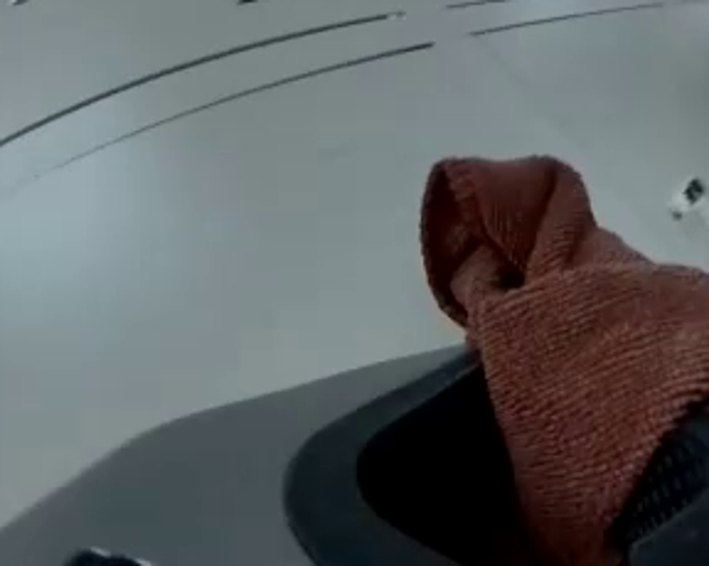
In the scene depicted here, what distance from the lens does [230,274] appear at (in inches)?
5.19

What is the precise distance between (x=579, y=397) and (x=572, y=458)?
0.014 metres

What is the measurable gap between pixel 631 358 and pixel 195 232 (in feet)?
0.442

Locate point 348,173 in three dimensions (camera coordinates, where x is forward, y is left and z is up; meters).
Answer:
(0.143, 0.004, 0.041)

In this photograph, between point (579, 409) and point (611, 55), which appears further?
point (611, 55)

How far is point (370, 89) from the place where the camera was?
157 mm

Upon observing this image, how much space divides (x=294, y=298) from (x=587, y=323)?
0.090 metres

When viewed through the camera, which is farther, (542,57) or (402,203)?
(542,57)

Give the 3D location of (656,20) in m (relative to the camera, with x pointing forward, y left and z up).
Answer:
(0.192, -0.247, 0.223)

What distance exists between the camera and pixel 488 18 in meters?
0.179

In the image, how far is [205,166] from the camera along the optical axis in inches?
5.73

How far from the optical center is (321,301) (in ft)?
0.421

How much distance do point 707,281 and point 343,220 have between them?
114mm

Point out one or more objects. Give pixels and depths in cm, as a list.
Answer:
- door (198,235): 13.7 cm
- cloth (589,343): 6.3 cm

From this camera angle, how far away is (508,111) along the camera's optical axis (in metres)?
0.153

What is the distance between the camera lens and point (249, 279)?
0.131m

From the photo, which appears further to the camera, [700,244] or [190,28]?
[190,28]

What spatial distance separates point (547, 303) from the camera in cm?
7.1
